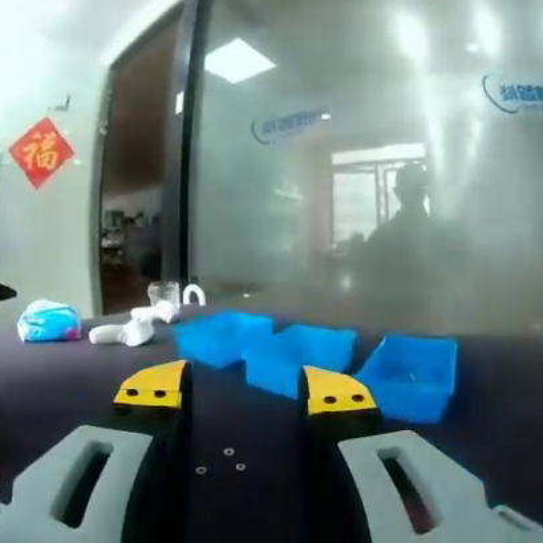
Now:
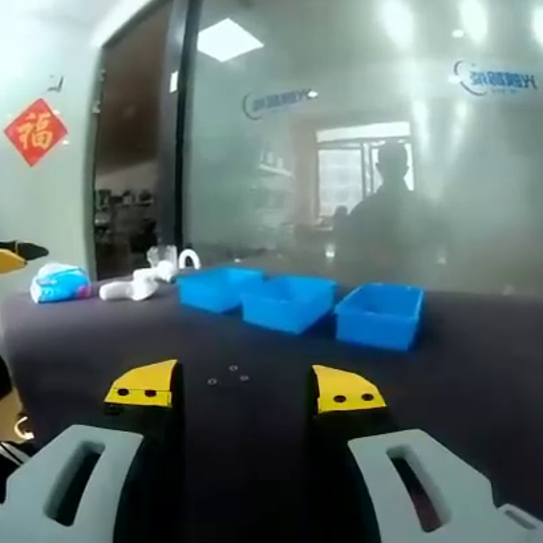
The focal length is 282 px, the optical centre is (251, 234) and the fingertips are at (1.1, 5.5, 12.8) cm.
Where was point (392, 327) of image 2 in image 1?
[426, 398]
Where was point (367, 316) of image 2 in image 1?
[397, 386]
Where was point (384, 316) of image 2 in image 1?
[417, 387]
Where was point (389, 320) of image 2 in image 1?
[423, 391]
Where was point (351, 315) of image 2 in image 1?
[375, 382]
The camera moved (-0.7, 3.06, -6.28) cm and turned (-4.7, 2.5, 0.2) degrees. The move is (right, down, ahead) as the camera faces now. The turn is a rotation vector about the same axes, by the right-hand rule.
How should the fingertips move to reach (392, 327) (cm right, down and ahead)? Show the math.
In image 1: (426, 398)
Lens distortion: too large to triangulate
Depth ~ 32.2 cm
Right of the camera ~ 18.4 cm
Down from the camera ~ 12.2 cm
From the fingertips = (right, down, depth) - fingertips = (18.4, 12.2, 32.2) - (1.1, 5.5, 12.8) = (17.3, 6.7, 19.4) cm
If I closed now, would that point be between the fingertips? no
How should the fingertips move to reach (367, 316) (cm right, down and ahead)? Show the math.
In image 1: (397, 386)
Lens distortion: too large to triangulate
Depth ~ 34.3 cm
Right of the camera ~ 15.4 cm
Down from the camera ~ 11.0 cm
From the fingertips = (right, down, depth) - fingertips = (15.4, 11.0, 34.3) - (1.1, 5.5, 12.8) = (14.3, 5.5, 21.5) cm
If I closed now, would that point be between the fingertips? no
